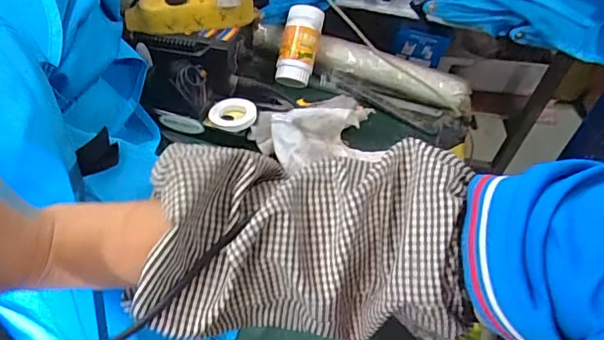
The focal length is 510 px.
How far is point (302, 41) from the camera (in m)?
0.70
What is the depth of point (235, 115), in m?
0.65
